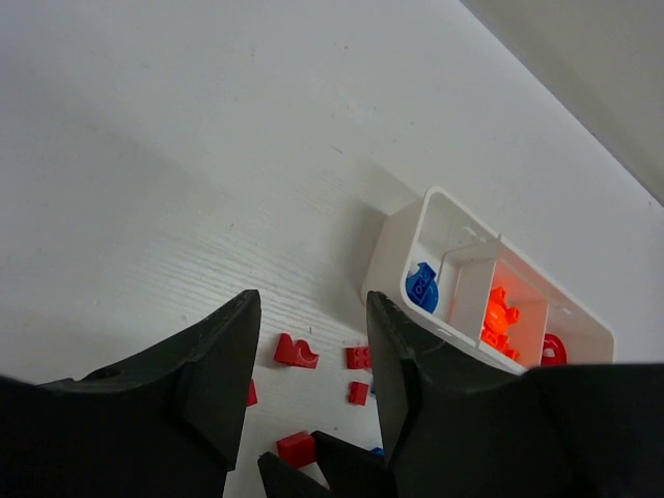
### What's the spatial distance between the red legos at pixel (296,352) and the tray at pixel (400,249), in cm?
10.3 centimeters

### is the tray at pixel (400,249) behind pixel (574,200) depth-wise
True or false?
False

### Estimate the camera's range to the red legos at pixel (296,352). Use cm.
26.5 centimeters

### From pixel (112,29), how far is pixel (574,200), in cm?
54.7 centimeters

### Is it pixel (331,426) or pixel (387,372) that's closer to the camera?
Pixel (387,372)

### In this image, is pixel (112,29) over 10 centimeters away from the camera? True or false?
True

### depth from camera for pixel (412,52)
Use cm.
40.7 centimeters

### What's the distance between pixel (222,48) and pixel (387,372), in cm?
28.0 centimeters

